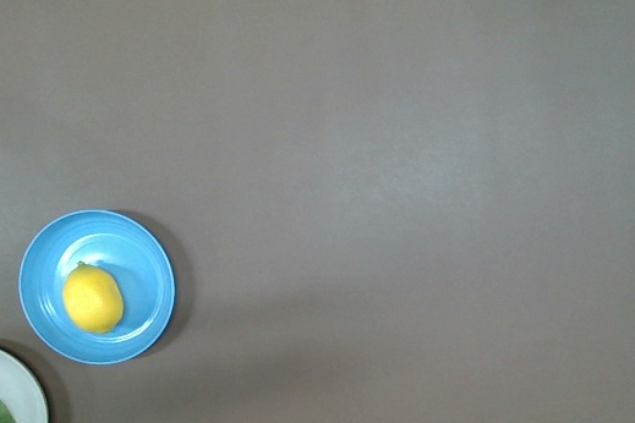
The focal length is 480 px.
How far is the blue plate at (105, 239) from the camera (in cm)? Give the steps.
Actual size ≈ 19.8 cm
Edge pixels: (18, 287), (174, 287)
Apparent size = 174 - 18 = 156 px
Distance = focal length × actual size / apparent size = 480 × 19.8 / 156 = 60.9 cm
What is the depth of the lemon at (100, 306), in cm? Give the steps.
Actual size ≈ 7.8 cm
Edge pixels: (68, 277), (118, 322)
Apparent size = √((118 - 68)² + (322 - 277)²) = 67 px
Distance = focal length × actual size / apparent size = 480 × 7.8 / 67 = 55.9 cm
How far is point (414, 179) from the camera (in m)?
0.61
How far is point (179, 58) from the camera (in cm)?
59.5
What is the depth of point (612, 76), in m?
0.60
